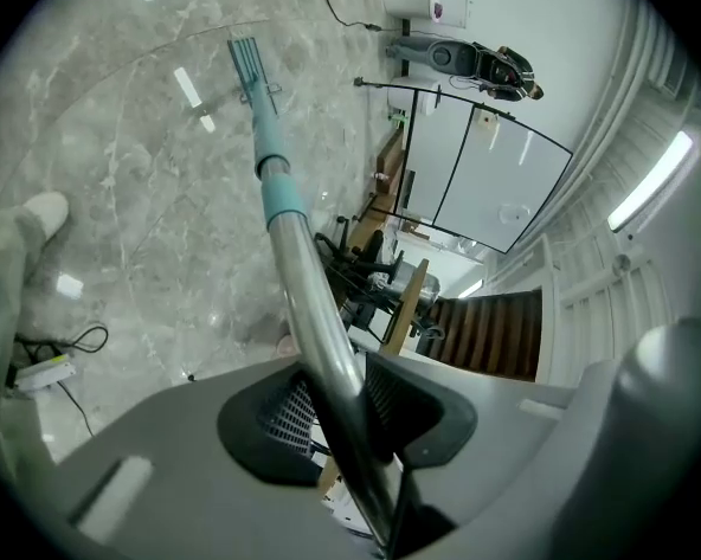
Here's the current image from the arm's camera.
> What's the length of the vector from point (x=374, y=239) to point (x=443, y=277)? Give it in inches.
About 155.7 inches
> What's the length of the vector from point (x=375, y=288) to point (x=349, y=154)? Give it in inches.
About 43.1 inches
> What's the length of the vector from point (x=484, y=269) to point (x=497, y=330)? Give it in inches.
About 76.6 inches
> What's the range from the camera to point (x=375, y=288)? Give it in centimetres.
About 137.6 centimetres
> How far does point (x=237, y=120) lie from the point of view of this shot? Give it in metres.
About 0.413 metres
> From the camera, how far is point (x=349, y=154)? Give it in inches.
About 48.7 inches
